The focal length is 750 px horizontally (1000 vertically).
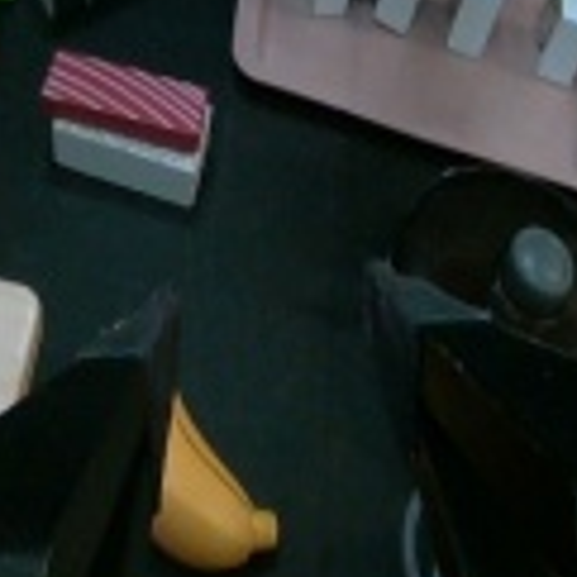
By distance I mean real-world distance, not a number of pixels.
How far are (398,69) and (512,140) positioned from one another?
3.26 inches

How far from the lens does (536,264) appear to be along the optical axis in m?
0.338

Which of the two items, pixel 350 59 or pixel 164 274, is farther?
pixel 350 59

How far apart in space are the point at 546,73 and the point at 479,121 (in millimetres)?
72

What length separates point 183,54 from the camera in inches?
18.06

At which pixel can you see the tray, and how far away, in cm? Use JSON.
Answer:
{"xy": [507, 97], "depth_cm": 51.0}

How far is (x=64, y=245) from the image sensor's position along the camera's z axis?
38.2 cm

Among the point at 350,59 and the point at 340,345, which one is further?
the point at 350,59

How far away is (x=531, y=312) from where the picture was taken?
1.123 feet

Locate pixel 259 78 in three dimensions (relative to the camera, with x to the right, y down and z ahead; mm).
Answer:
(-18, -97, 454)

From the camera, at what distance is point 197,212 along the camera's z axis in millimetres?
408

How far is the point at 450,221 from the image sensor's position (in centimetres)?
37.5

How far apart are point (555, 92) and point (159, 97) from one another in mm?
293

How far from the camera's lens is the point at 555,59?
0.518 m

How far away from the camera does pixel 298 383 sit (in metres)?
0.377

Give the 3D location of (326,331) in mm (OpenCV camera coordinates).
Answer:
(20, 16, 394)

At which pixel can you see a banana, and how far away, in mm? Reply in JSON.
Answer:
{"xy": [202, 488], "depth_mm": 309}

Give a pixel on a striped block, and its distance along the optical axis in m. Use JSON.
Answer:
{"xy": [131, 116], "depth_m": 0.374}

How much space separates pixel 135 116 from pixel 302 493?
0.529 ft
